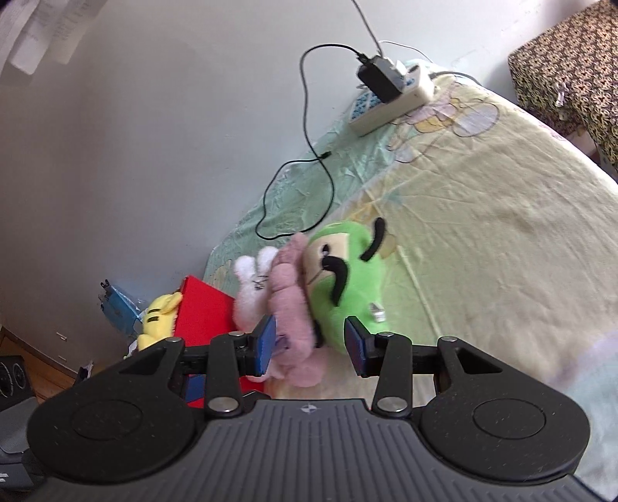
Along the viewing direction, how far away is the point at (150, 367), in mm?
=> 73
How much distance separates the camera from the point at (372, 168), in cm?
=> 39.3
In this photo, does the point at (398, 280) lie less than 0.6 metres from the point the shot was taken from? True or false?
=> True
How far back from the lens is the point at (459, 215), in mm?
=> 239
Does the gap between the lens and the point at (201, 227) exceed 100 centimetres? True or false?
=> False
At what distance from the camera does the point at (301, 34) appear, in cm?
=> 46.2
